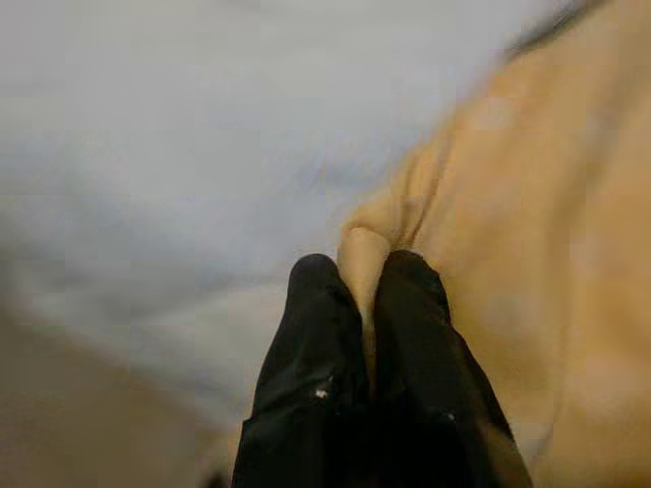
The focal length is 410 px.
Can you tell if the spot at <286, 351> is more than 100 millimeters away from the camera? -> no
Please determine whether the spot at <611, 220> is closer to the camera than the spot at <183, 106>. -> yes
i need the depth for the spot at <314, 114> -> around 127 millimeters
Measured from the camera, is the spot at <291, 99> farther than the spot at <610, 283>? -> yes
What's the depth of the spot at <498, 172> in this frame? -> around 98 millimeters
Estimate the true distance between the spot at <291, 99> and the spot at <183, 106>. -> around 43 millimeters
